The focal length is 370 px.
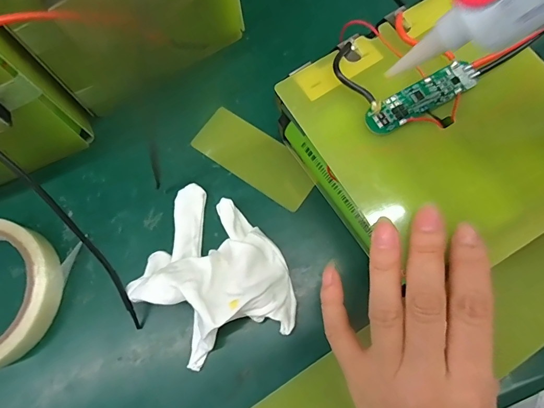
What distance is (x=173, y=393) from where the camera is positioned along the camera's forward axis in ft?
0.780

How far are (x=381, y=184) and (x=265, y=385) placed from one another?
0.470 feet

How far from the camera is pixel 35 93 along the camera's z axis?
22.7cm

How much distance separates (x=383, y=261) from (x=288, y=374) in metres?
0.109

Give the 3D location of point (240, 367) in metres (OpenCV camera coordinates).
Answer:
(-0.020, 0.104, 0.238)

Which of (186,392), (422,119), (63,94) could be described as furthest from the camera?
(63,94)

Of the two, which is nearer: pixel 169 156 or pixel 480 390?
pixel 480 390

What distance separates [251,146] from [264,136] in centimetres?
1.3

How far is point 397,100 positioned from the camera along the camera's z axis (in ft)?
0.660

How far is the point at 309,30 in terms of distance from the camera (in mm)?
310

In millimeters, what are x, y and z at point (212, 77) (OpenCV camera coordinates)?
(-49, -104, 305)

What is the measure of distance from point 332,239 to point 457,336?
11.0 centimetres

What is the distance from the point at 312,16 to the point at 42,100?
0.215 meters

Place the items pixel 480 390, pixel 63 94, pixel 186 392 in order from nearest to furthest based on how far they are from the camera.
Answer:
pixel 480 390 → pixel 186 392 → pixel 63 94

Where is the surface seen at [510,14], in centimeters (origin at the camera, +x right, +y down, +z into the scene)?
(7.3, -5.8, 11.4)

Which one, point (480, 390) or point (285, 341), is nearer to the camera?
point (480, 390)

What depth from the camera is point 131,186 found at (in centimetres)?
28.2

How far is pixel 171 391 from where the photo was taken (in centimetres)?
23.8

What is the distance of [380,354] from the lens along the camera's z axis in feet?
0.574

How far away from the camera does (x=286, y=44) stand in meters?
0.310

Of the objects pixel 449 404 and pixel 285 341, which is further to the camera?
pixel 285 341

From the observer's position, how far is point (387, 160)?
0.197 metres

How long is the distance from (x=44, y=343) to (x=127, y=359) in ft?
0.197
